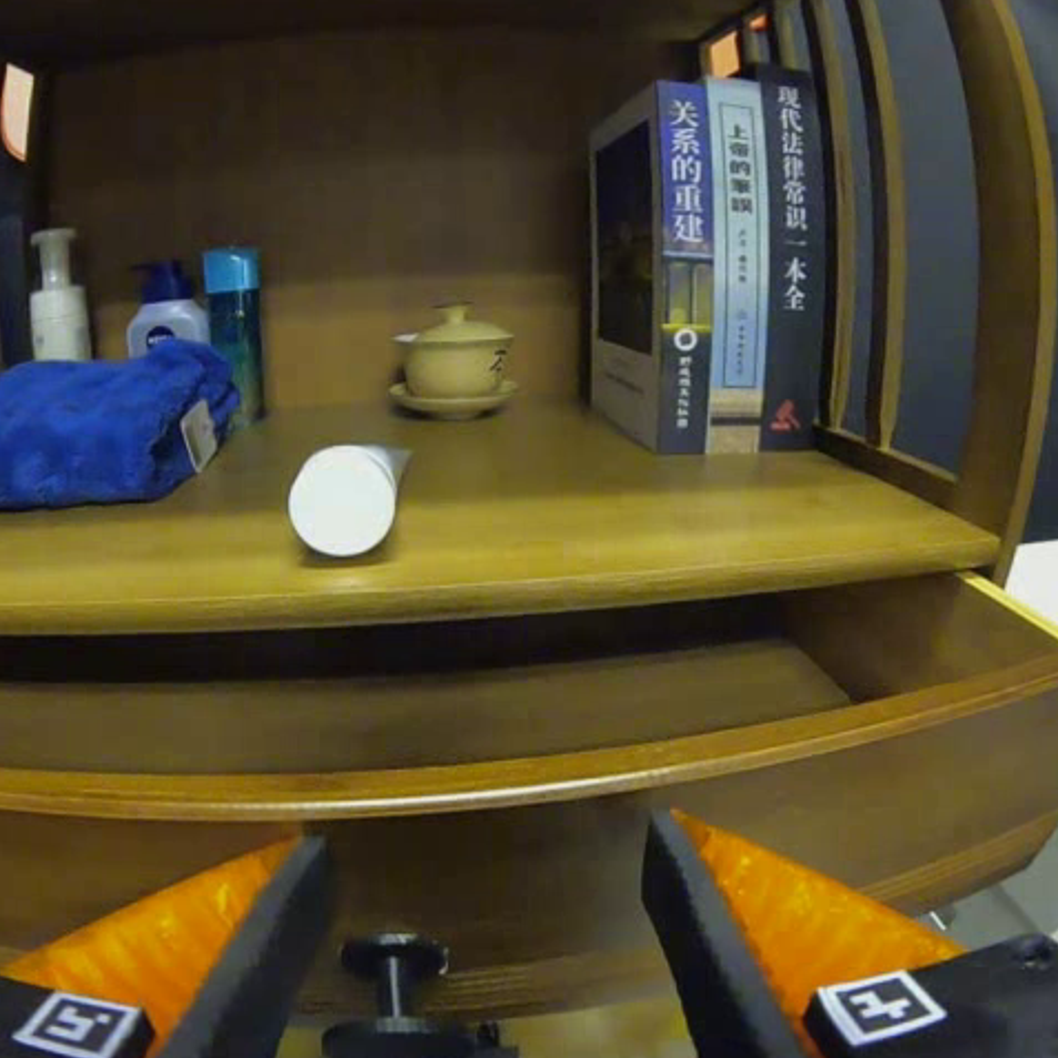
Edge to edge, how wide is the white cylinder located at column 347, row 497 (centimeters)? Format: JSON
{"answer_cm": 4}
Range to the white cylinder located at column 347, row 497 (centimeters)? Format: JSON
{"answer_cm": 25}
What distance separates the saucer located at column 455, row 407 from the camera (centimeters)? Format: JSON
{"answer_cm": 49}
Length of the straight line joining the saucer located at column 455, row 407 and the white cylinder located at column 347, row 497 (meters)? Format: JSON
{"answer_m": 0.26}
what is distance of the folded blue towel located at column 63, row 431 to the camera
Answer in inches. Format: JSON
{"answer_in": 12}
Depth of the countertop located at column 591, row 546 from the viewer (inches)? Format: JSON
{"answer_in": 11}
